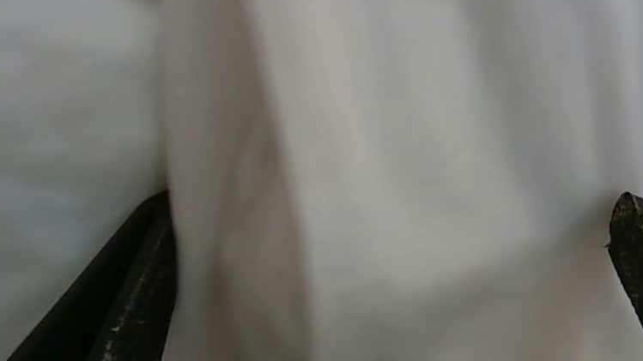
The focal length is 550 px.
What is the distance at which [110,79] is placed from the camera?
122 millimetres

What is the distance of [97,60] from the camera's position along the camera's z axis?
0.12 metres

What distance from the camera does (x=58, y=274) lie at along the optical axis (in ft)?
0.42

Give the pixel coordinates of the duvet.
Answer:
(415, 137)

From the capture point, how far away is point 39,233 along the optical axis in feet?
0.40

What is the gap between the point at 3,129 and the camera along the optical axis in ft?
0.37

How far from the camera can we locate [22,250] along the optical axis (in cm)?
12.1

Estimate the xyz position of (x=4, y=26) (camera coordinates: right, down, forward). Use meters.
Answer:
(-0.059, -0.029, 0.110)

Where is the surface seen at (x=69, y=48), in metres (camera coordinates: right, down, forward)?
(-0.051, -0.026, 0.117)

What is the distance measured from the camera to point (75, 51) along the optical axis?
118 millimetres

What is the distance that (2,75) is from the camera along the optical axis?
111 millimetres
